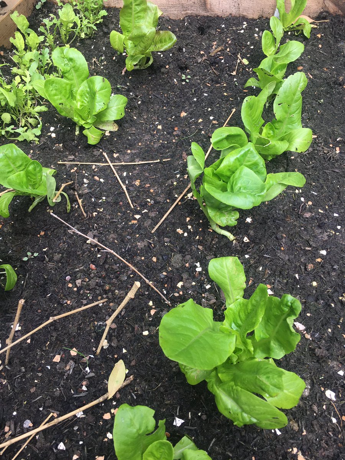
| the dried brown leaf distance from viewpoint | 21 in |
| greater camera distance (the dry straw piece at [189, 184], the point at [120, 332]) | the dry straw piece at [189, 184] |
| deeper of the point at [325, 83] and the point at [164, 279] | the point at [325, 83] |
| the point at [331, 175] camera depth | 29 in |
